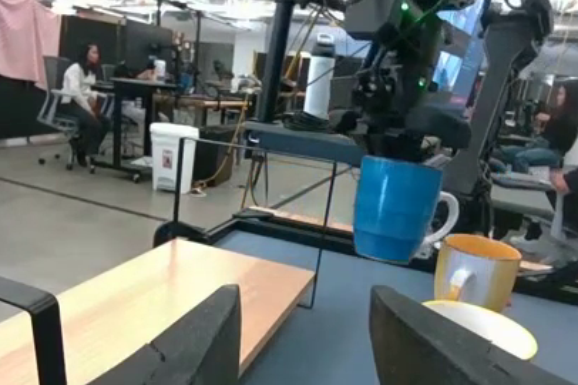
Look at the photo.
For it to be horizontally centred in the picture, the yellow-rimmed cream mug at pixel [477, 268] would have to travel to the left.
Sliding the yellow-rimmed cream mug at pixel [477, 268] over to the blue mug at pixel [397, 193] would move it in the image in this vertical direction: up.
In order to be centred horizontally, the blue mug at pixel [397, 193] would have to be shifted to the left.
